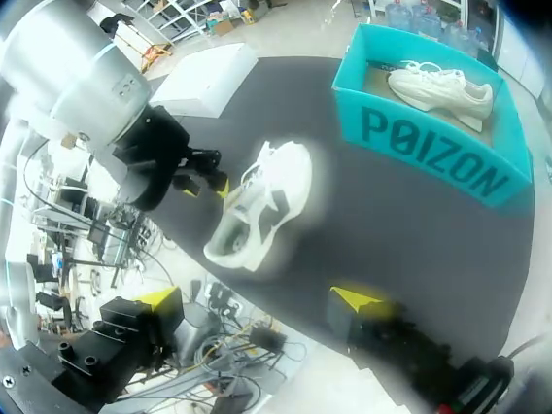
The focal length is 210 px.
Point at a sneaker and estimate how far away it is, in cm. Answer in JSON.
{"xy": [271, 194], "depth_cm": 36.7}
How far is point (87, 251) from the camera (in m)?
2.177
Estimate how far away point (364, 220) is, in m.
0.353
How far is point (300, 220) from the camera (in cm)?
41.0
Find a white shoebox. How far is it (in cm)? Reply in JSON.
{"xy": [202, 83], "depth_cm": 53.6}
